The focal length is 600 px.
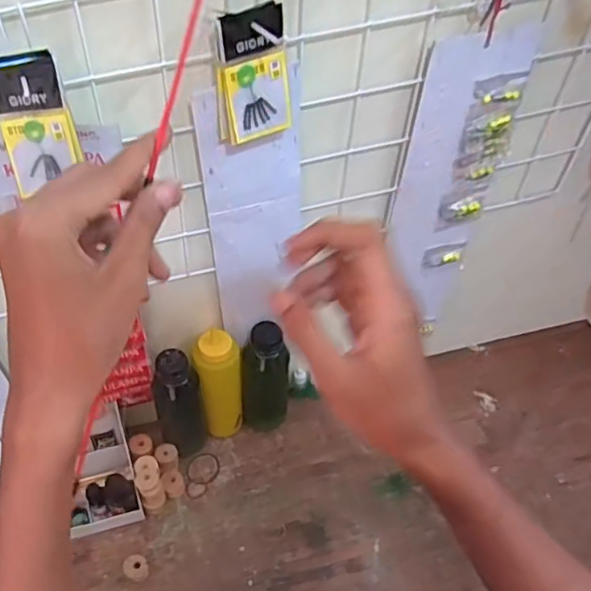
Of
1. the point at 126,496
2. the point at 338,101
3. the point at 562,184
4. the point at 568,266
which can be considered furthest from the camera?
the point at 568,266

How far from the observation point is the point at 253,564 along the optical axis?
2.390 feet

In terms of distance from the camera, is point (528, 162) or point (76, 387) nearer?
point (76, 387)

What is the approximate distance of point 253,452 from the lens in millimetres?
843

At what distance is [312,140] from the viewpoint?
0.62 m

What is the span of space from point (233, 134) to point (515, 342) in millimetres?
630

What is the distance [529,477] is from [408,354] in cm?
59.3

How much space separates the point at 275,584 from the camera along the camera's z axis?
28.16 inches

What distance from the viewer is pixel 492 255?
97.2 cm

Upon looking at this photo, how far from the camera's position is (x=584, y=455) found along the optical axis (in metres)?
0.86

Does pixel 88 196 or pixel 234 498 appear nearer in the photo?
pixel 88 196

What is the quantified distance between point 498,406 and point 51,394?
2.525 feet

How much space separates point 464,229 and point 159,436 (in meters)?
0.47

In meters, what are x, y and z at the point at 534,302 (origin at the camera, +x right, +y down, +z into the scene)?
(0.367, 0.020, 1.031)

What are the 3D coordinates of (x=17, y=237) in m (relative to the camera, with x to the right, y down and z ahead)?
(-0.124, -0.026, 0.260)

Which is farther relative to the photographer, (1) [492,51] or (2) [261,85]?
(1) [492,51]

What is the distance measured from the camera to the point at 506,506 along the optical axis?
35.9 cm

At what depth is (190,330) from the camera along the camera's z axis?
0.74 metres

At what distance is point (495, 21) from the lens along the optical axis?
585 mm

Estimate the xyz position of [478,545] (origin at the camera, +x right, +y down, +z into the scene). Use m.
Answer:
(0.111, 0.154, 0.372)

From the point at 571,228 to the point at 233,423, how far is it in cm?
51.8

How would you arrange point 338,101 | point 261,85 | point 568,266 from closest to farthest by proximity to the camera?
1. point 261,85
2. point 338,101
3. point 568,266

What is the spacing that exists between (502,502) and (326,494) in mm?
465
